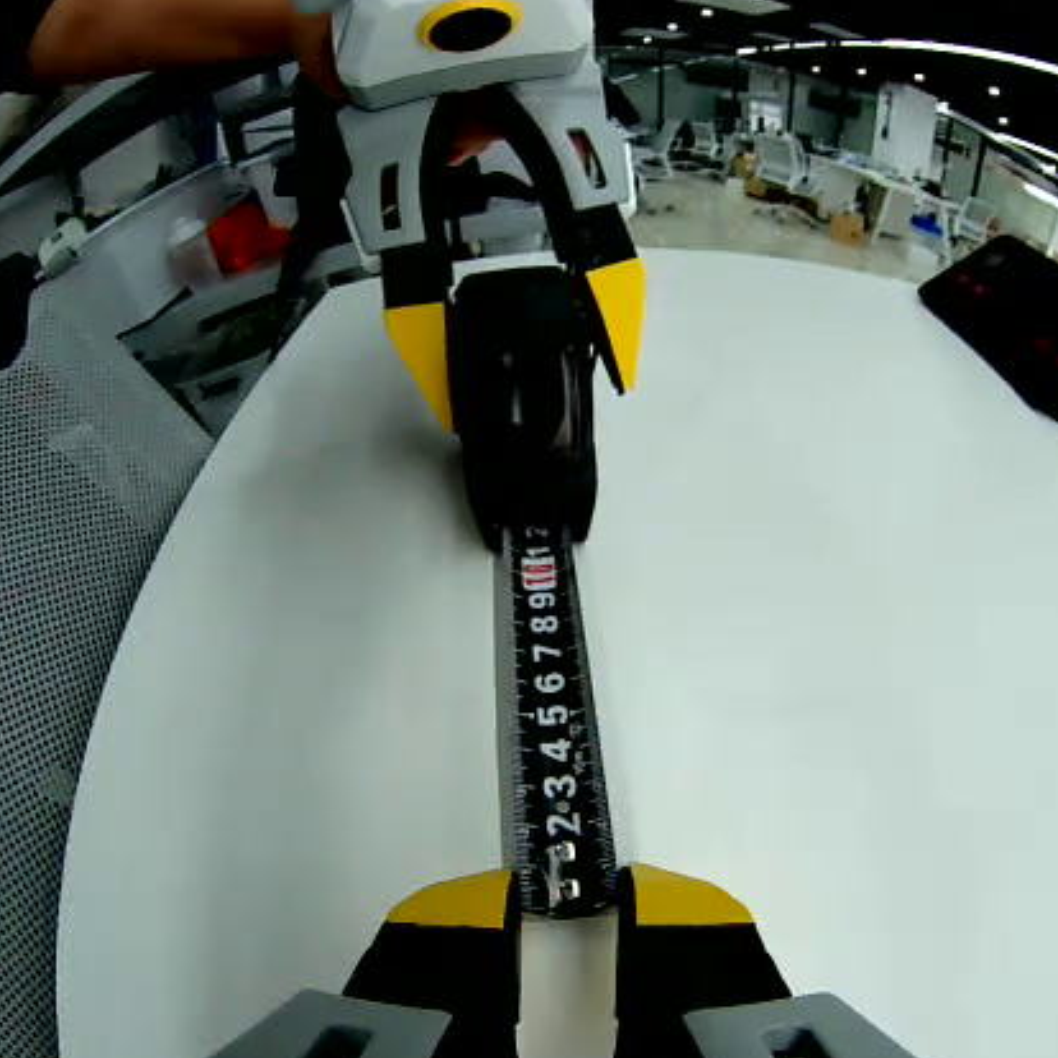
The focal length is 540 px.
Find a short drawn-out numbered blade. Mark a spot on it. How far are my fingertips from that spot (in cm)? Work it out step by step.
Where the fingertips would meet: pixel (586, 850), depth ≈ 12.5 cm
Short drawn-out numbered blade: pixel (560, 847), depth ≈ 11.8 cm
Ahead = object depth − fingertip depth = 11.8 − 12.5 = -0.7 cm
Right of the fingertips ≈ -0.6 cm
Down from the fingertips ≈ -0.5 cm
Distance = √(ahead² + right² + down²) = √((-0.7)² + (-0.6)² + (-0.5)²) = 1.0 cm
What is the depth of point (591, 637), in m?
0.17
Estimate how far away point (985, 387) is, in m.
0.28
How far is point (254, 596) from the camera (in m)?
0.19
